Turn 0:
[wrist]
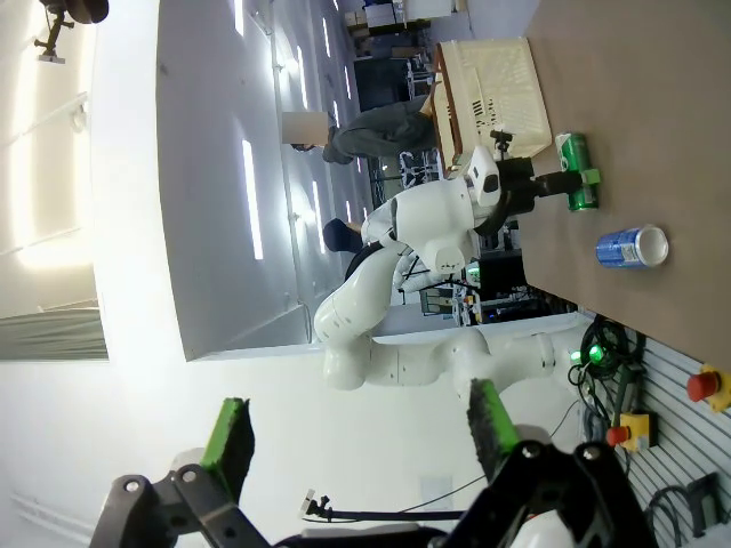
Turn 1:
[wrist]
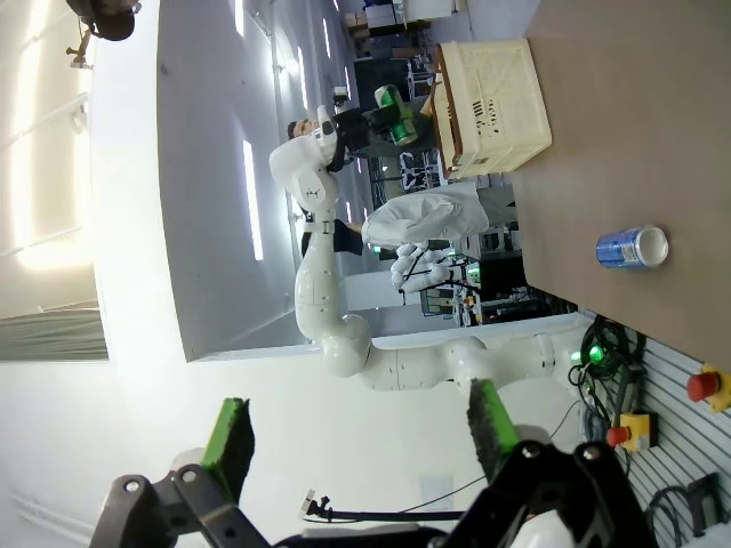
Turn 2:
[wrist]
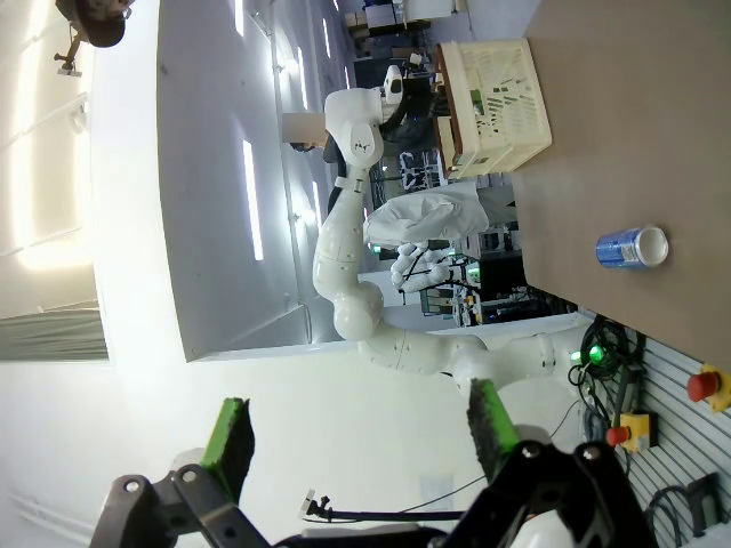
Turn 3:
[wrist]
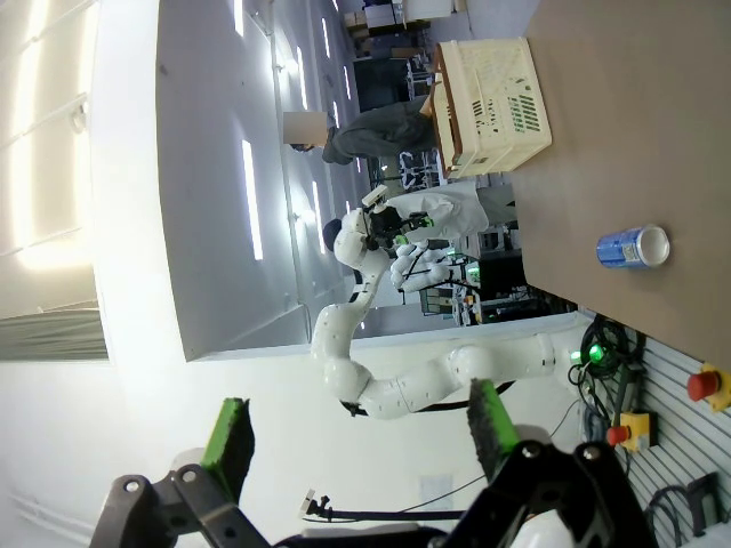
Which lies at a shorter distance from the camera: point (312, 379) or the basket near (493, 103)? The basket near (493, 103)
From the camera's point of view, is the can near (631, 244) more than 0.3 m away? Yes
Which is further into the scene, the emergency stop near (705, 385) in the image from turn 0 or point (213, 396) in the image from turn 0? Point (213, 396) in the image from turn 0
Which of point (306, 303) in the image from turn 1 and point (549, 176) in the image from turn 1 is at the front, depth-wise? Point (549, 176) in the image from turn 1
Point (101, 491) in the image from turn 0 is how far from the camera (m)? 2.27 m
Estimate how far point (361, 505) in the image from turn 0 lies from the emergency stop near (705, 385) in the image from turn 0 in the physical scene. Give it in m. 2.03 m
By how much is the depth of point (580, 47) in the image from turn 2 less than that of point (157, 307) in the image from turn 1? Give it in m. 1.53 m
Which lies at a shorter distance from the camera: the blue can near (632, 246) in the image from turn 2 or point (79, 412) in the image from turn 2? The blue can near (632, 246) in the image from turn 2
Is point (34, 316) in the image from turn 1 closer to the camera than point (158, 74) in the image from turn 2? No
